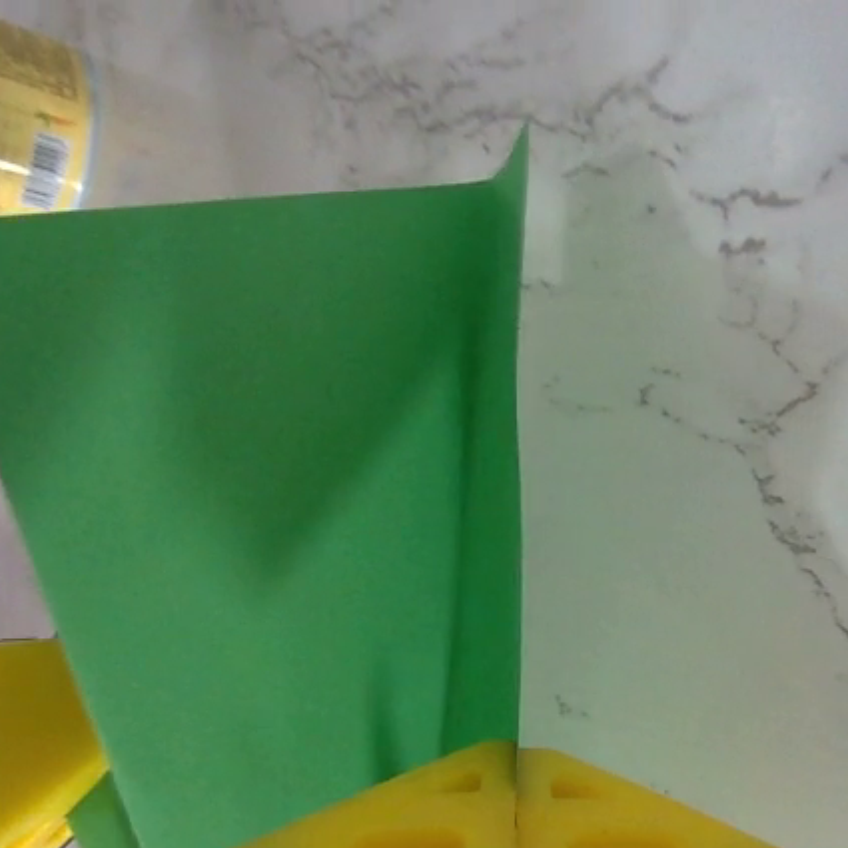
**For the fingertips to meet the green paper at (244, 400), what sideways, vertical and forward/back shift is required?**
Head 3.7 cm to the left, 3.8 cm up and 3.1 cm forward.

